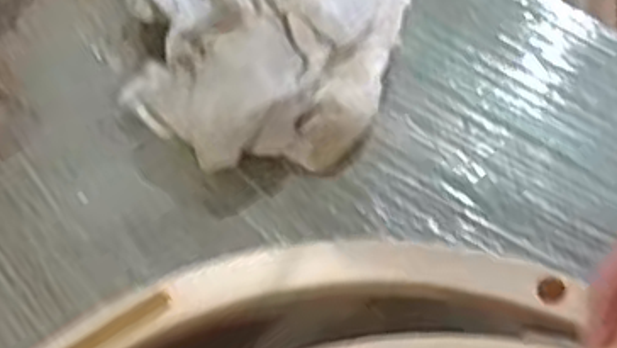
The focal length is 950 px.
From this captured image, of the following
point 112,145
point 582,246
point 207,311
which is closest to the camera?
point 207,311

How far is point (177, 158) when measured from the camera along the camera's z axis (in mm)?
643

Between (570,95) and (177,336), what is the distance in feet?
1.038

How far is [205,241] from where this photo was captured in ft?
2.012

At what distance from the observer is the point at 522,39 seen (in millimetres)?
669

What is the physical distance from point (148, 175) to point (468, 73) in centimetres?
23.0

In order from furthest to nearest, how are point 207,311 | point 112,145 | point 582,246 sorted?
point 112,145, point 582,246, point 207,311

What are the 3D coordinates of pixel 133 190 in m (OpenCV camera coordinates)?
(-0.115, 0.011, 0.635)

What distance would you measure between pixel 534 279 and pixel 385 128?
0.572 feet

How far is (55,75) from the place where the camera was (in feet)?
2.244

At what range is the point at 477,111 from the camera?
0.644m

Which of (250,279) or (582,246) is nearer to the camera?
(250,279)

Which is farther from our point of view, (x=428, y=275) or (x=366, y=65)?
(x=366, y=65)

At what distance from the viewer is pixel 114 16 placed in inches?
27.80

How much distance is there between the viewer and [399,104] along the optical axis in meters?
0.646

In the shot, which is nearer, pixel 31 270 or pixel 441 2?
pixel 31 270

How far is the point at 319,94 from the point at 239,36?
6.7 cm

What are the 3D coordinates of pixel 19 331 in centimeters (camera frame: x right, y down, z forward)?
(-17.5, 9.5, 59.8)

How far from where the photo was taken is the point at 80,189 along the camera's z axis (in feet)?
2.099

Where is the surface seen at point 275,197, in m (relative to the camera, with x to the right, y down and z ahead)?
(-0.021, 0.015, 0.624)

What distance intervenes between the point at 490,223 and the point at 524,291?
0.108 meters

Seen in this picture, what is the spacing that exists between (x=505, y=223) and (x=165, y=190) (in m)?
0.223

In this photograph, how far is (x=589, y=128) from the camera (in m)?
0.630
